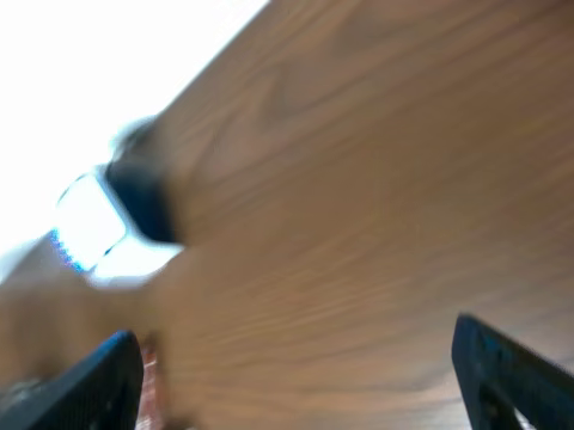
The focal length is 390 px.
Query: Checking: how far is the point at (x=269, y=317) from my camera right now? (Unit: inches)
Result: 14.0in.
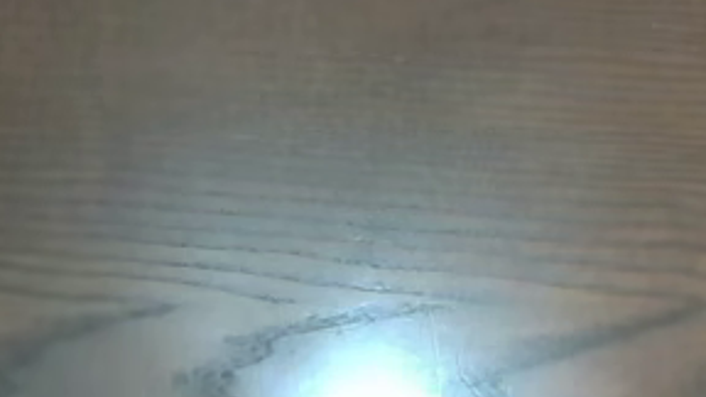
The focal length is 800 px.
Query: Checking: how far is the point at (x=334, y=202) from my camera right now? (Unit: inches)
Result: 12.5in.
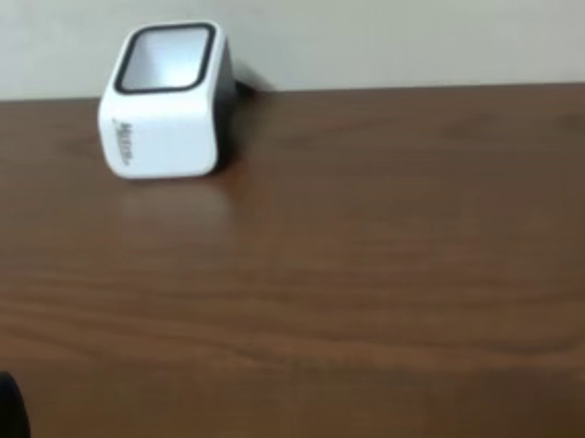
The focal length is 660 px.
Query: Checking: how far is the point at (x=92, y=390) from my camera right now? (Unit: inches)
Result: 13.5in.
